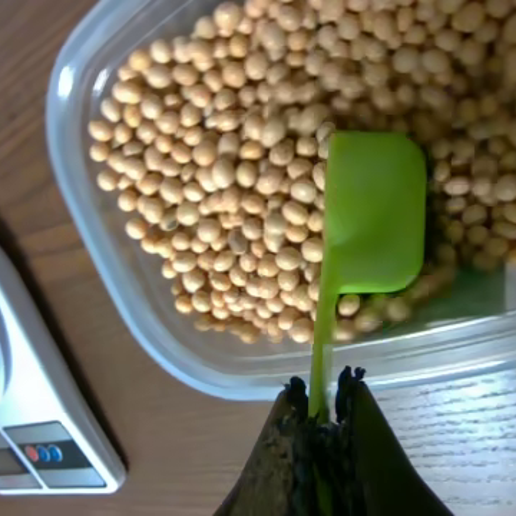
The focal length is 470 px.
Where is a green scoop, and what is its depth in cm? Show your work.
Location: (373, 212)
Opposite edges: (322, 274), (413, 281)
Size in pixels = √((413 - 322)² + (281 - 274)²) = 91 px
Physical size ≈ 2.2 cm
Depth = focal length × physical size / size in pixels = 470 × 2.2 / 91 = 11.4 cm
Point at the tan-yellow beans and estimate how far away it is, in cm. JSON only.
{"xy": [227, 187], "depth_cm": 13.4}
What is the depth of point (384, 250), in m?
0.11
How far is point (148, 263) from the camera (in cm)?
14.8
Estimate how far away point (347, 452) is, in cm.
6.9
